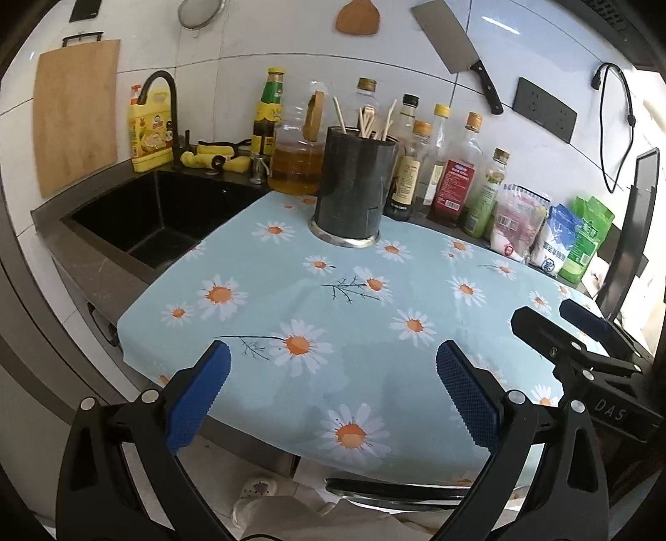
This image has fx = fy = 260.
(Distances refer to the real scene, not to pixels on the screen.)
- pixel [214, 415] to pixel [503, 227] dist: 0.57m
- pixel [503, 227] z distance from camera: 0.45m
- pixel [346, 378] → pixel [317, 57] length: 0.62m
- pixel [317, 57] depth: 0.43m
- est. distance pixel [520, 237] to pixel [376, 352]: 0.43m
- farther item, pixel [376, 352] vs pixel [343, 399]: Pixel [376, 352]
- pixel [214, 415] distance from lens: 0.18m
